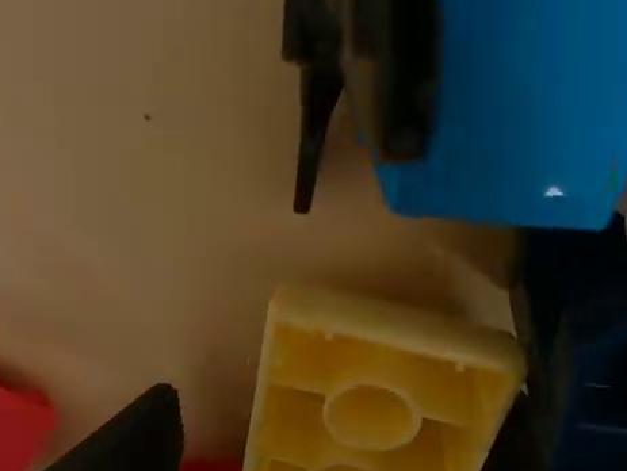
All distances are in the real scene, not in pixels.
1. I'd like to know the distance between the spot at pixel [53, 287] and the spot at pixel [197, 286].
Roughly 1.1 inches
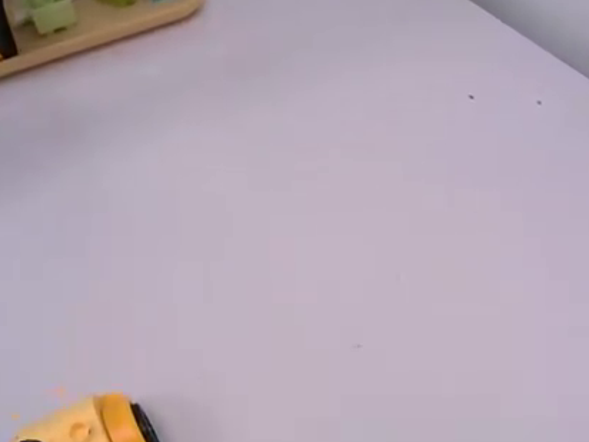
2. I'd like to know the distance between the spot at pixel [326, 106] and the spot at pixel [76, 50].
Roughly 8.2 inches
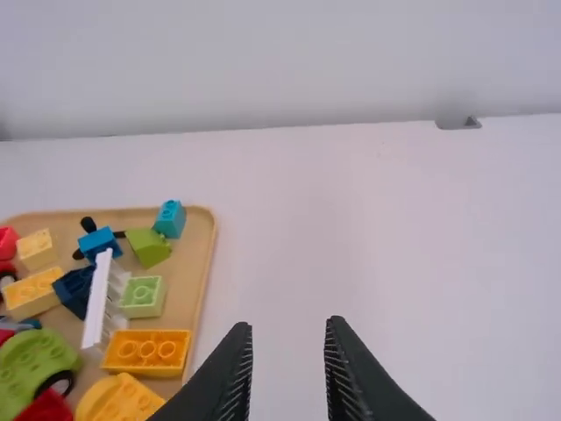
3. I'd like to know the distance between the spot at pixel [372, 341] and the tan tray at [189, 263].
Roughly 7.7 inches
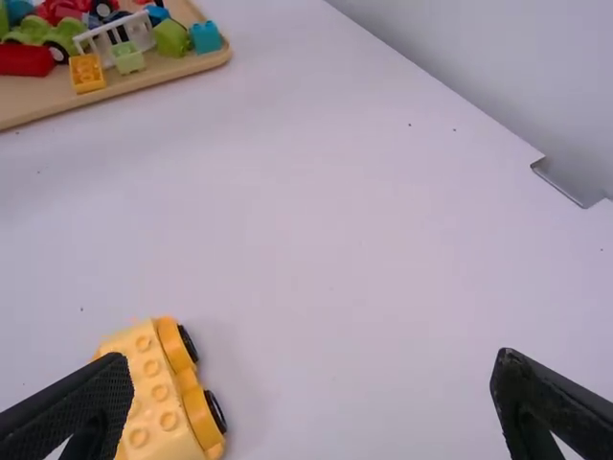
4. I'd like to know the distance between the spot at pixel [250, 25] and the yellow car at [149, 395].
Roughly 20.1 inches
